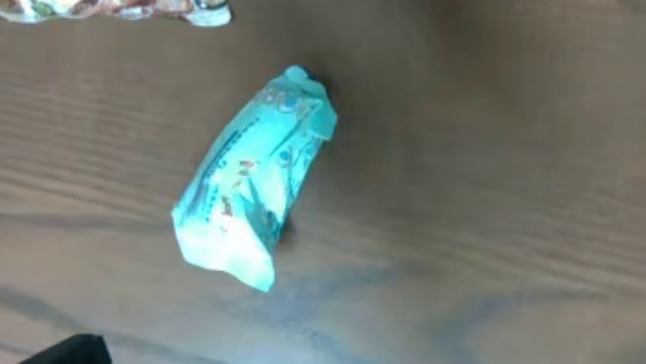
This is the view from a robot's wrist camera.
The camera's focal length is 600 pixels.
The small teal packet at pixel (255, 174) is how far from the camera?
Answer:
30.3 cm
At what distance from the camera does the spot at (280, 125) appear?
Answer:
30.4 cm
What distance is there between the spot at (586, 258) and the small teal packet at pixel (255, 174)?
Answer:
19.8 cm
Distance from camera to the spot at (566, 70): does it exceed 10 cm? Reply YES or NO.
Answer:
YES
